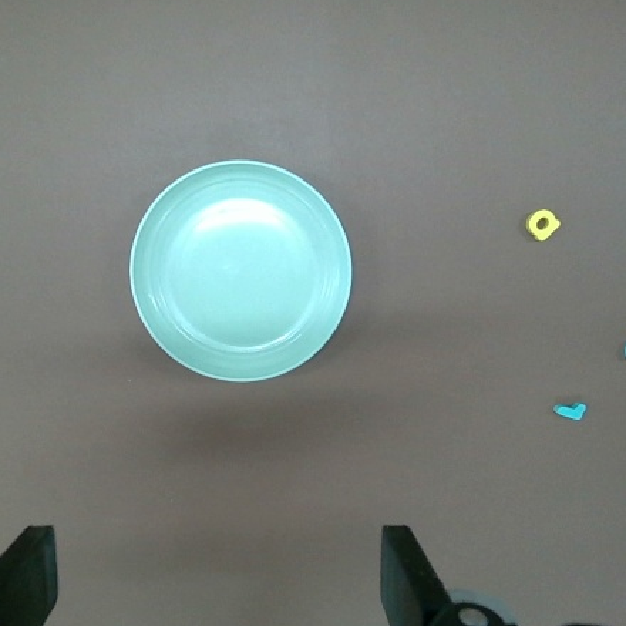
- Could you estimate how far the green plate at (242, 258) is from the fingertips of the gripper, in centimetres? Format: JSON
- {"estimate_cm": 36.8}
